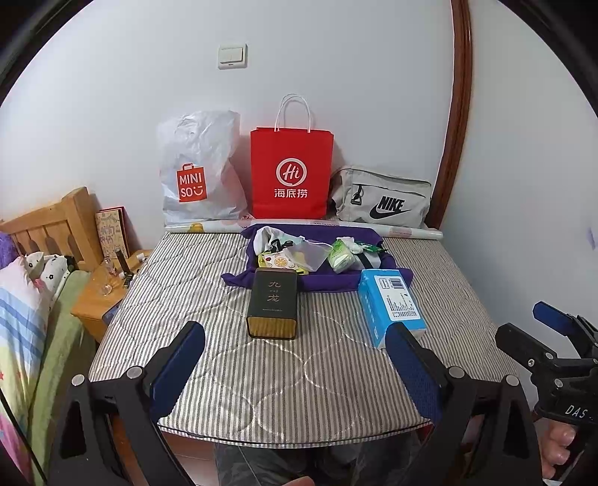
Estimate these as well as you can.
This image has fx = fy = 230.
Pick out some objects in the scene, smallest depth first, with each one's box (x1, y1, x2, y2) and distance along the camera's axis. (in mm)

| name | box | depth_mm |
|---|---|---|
| dark green box | [246, 268, 298, 339] | 350 |
| blue box | [358, 269, 427, 348] | 390 |
| purple cloth basket | [222, 224, 413, 292] | 462 |
| yellow package | [258, 250, 308, 275] | 497 |
| white plastic bag | [253, 226, 332, 272] | 523 |
| red paper bag | [176, 163, 207, 203] | 538 |
| white plastic bag | [157, 111, 247, 225] | 542 |
| red paper bag | [250, 94, 333, 219] | 605 |
| white Nike bag | [331, 167, 432, 228] | 659 |

